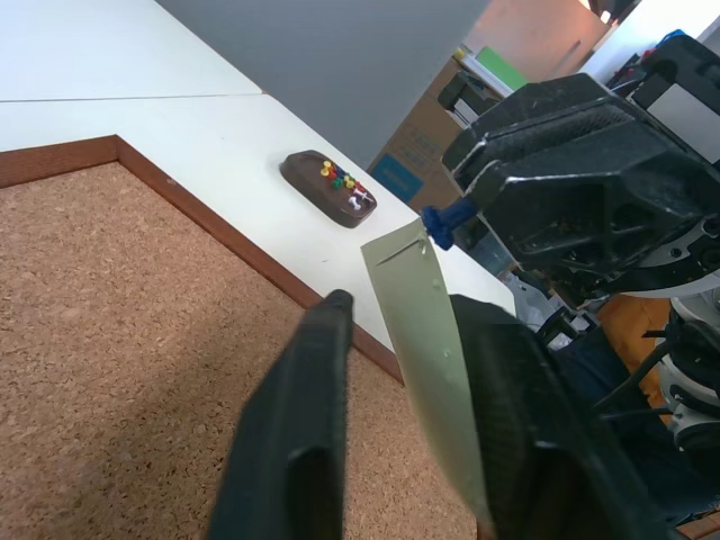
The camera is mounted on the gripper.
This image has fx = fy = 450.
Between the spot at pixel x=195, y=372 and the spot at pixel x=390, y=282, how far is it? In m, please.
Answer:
Looks like 0.11 m.
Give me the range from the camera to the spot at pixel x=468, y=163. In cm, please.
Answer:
It's roughly 7 cm from the lens.
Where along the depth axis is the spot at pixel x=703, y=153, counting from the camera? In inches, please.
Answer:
The spot at pixel x=703, y=153 sits about 4 in away.
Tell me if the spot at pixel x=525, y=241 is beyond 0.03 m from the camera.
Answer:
yes
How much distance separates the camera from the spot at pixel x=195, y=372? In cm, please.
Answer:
The camera is 18 cm from the spot at pixel x=195, y=372.
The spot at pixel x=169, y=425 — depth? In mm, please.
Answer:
About 153 mm.
